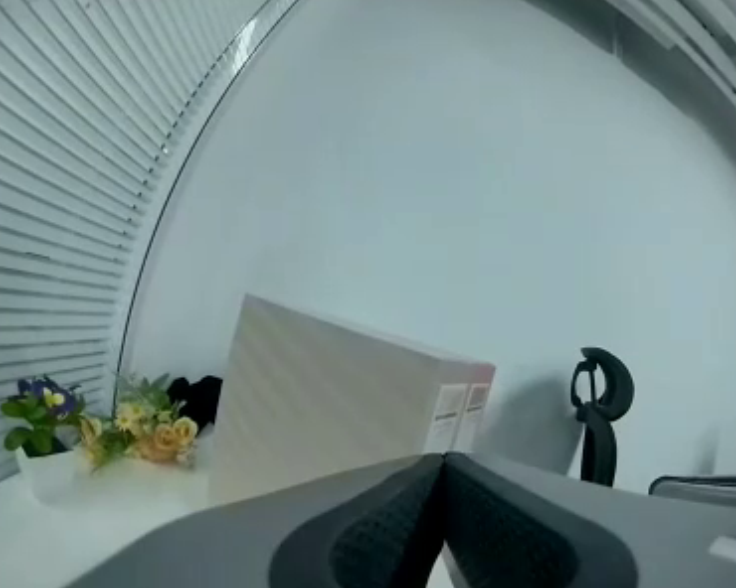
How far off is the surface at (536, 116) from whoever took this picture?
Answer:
883 mm
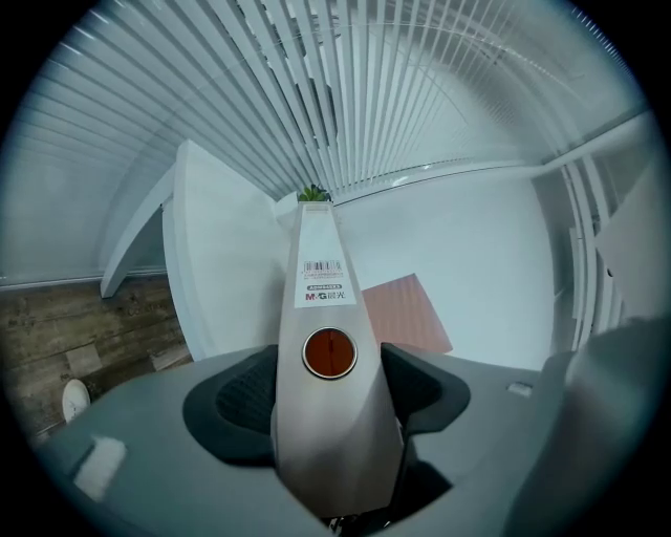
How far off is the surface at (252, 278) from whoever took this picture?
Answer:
226 mm
